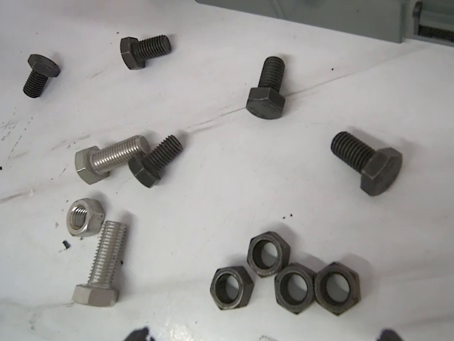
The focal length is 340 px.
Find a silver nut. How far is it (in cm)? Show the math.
Position in the image: (85, 213)
Edges: (66, 217), (104, 217)
Size in the image = 104 - 66 = 38 px
Actual size ≈ 2.8 cm
Depth = focal length · actual size / size in the image = 340 · 2.8 / 38 = 25.1 cm
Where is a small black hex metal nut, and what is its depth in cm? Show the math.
Position in the image: (229, 301)
Edges: (210, 288), (253, 288)
Size in the image = 253 - 210 = 43 px
Actual size ≈ 2.4 cm
Depth = focal length · actual size / size in the image = 340 · 2.4 / 43 = 19.0 cm
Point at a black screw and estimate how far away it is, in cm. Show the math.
Position in the image: (45, 70)
Edges: (28, 96), (47, 58)
Size in the image = √((47 - 28)² + (96 - 58)²) = 42 px
Actual size ≈ 3.8 cm
Depth = focal length · actual size / size in the image = 340 · 3.8 / 42 = 30.8 cm
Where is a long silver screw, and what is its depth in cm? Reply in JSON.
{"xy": [95, 294], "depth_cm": 20.8}
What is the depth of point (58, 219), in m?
0.266
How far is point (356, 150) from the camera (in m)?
0.171
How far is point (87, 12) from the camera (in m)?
0.315
